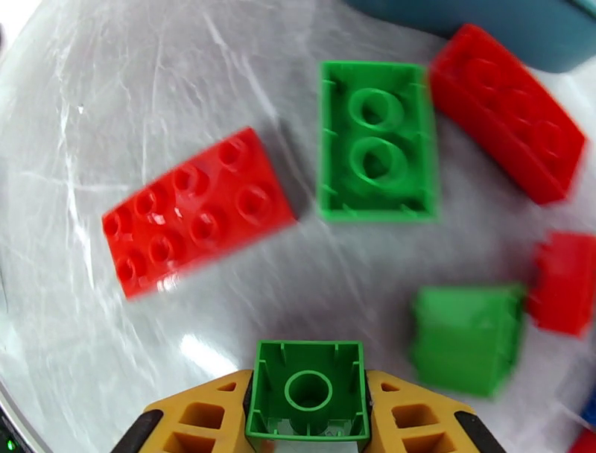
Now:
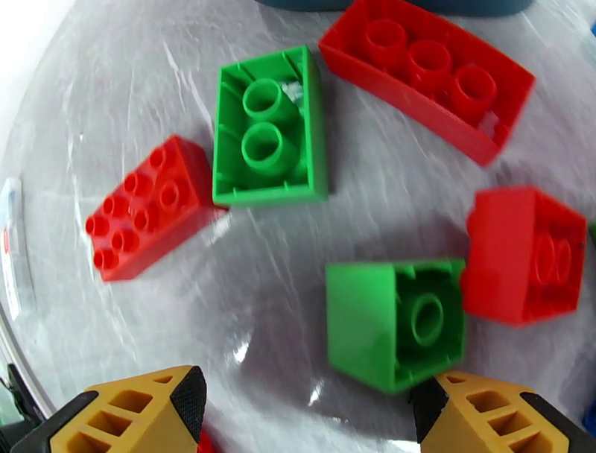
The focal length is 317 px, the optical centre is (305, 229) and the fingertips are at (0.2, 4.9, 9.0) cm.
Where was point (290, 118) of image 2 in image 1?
[393, 135]
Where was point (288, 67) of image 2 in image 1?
[392, 81]
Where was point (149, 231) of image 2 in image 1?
[215, 241]
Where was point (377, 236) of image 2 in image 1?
[453, 261]
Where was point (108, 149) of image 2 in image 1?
[121, 128]
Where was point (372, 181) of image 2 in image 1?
[450, 208]
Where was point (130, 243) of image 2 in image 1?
[180, 252]
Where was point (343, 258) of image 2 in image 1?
[422, 280]
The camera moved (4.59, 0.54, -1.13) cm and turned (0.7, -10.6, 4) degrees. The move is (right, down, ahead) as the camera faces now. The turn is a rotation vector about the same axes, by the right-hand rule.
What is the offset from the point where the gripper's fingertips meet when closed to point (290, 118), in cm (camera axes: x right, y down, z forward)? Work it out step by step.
Same point in image 1: (393, 135)
Lens distortion: small
Without the rotation = (393, 135) rotated by (-0.7, 10.6, -4) degrees = (452, 124)
Shift in x = 452 − 290 = 162 px
Pixels from centre = 452 − 305 = 147 px
Depth = (focal length × move right − pixels from centre × move ahead) ÷ shift = (317 × 4.59 − 147 × (-1.13)) ÷ 162 = (1455.03 − (-166.11)) ÷ 162 = 1621.14 ÷ 162 = 10.0 cm
Right of the camera ≈ -0.5 cm
Down from the camera ≈ -3.7 cm
From the fingertips = (right, down, depth) − fingertips = (-0.5, -3.7, 10.0) − (0.2, 4.9, 9.0) = (-0.7, -8.6, 1.0) cm
If I closed now, would that point be between the fingertips? no
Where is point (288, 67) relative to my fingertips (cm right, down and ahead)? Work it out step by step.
Same point in image 1: (392, 81)
Lens distortion: small
Without the rotation = (392, 81) rotated by (-0.7, 10.6, -4) degrees = (447, 68)
Shift in x = 447 − 288 = 159 px
Pixels from centre = 447 − 305 = 142 px
Depth = (focal length × move right − pixels from centre × move ahead) ÷ shift = (317 × 4.59 − 142 × (-1.13)) ÷ 159 = (1455.03 − (-160.46)) ÷ 159 = 1615.49 ÷ 159 = 10.2 cm
Right of the camera ≈ -0.6 cm
Down from the camera ≈ -5.8 cm
From the fingertips = (right, down, depth) − fingertips = (-0.6, -5.8, 10.2) − (0.2, 4.9, 9.0) = (-0.8, -10.7, 1.2) cm
If I closed now, would that point be between the fingertips? no
